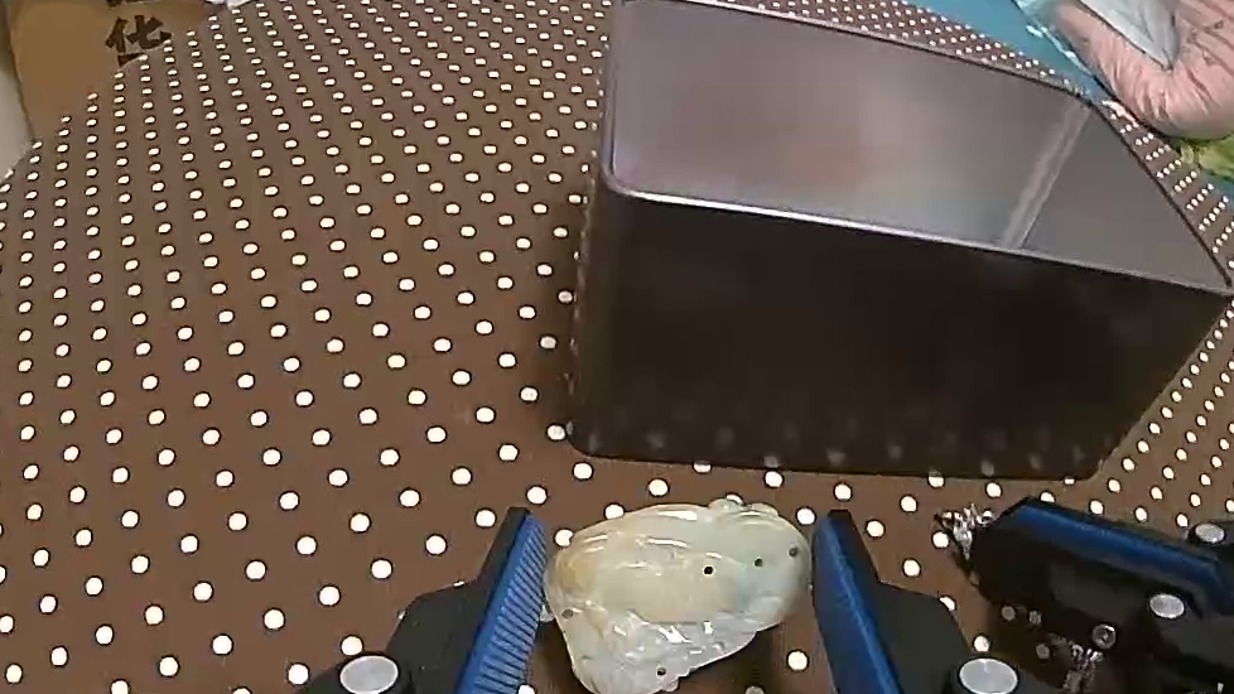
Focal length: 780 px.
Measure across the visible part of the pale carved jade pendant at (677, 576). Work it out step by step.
True size ≈ 2.8 cm
Opposite edges: (649, 507), (713, 663)
Size in pixels = √((713 - 649)² + (663 - 507)²) = 169 px
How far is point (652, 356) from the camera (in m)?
0.147
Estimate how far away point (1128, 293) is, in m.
0.138
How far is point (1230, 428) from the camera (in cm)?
21.6
